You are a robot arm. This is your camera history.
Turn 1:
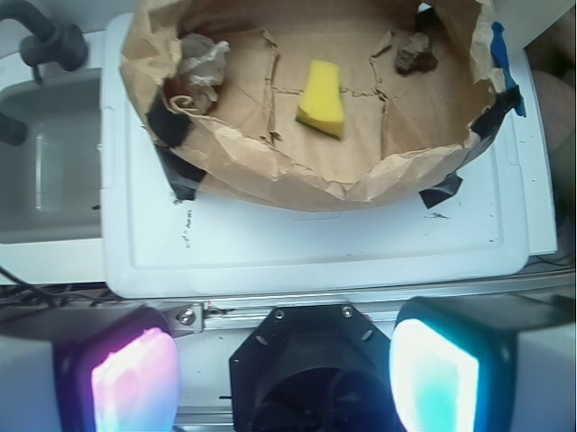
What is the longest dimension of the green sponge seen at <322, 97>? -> About 6.1 centimeters.
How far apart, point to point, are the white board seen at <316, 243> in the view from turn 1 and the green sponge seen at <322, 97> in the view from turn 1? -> Best guess: 13.0 centimeters.
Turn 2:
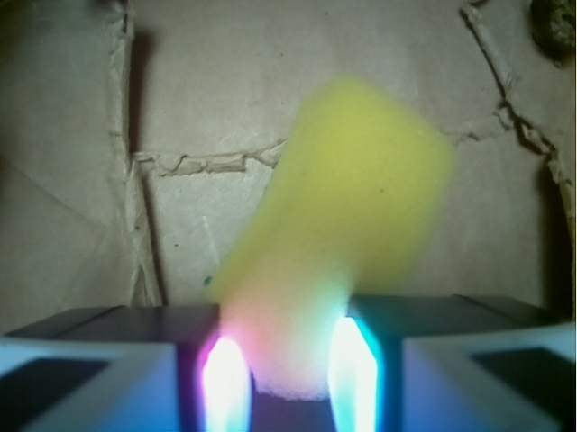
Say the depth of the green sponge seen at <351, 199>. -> I'd say 7.6 centimeters.
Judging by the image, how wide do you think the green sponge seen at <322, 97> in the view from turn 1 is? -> Approximately 3.4 centimeters.
